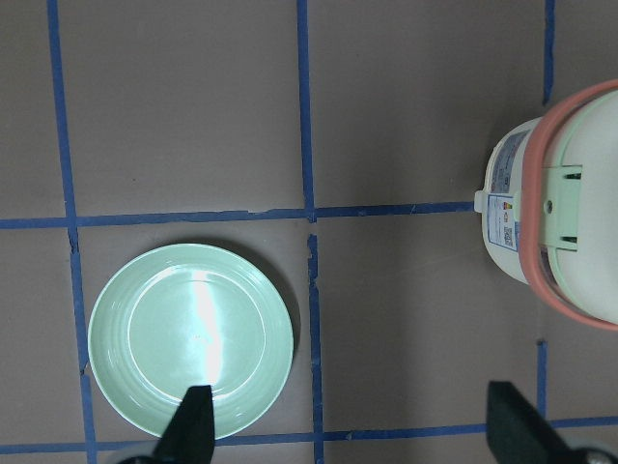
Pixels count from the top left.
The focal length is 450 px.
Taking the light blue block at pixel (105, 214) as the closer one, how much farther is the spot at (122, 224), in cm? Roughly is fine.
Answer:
not visible
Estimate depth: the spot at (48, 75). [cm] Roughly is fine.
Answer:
44 centimetres
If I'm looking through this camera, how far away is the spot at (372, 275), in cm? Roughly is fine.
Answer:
47 centimetres
